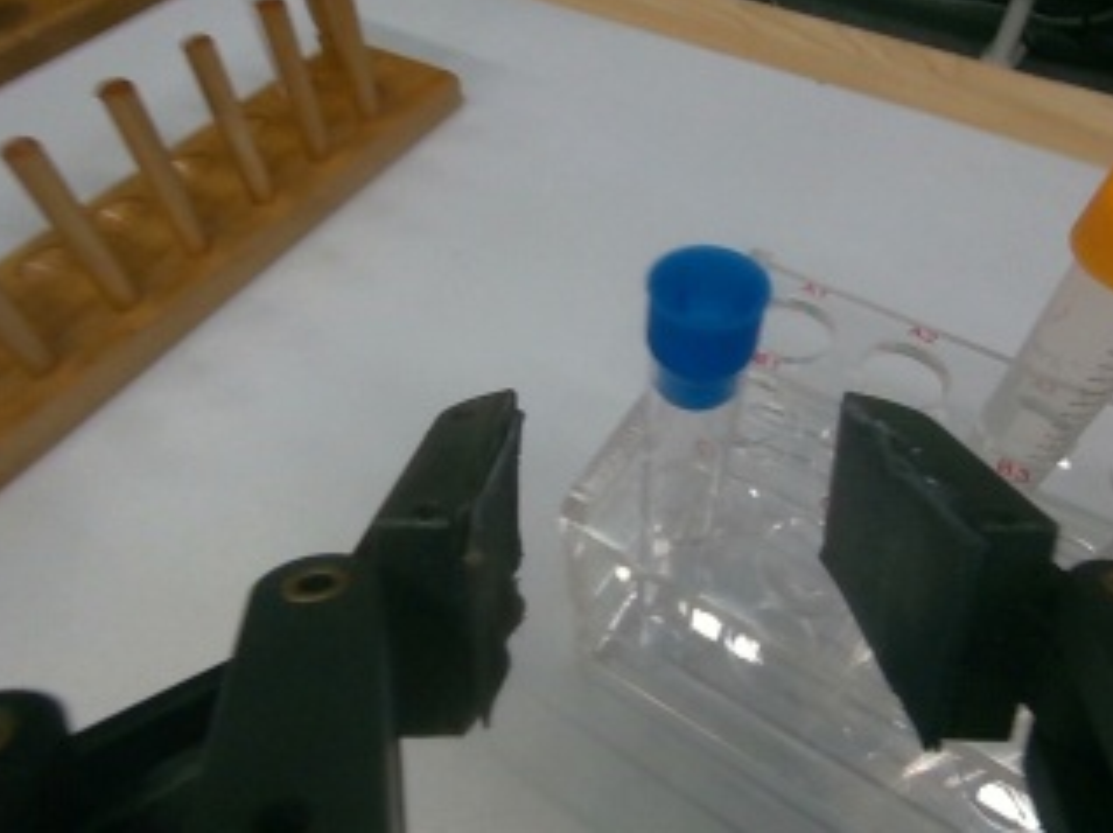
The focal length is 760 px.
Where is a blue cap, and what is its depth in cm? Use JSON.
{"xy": [708, 281], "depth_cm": 10.0}
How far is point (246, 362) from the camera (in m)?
0.246
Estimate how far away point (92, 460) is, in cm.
22.4
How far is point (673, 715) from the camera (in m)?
0.178
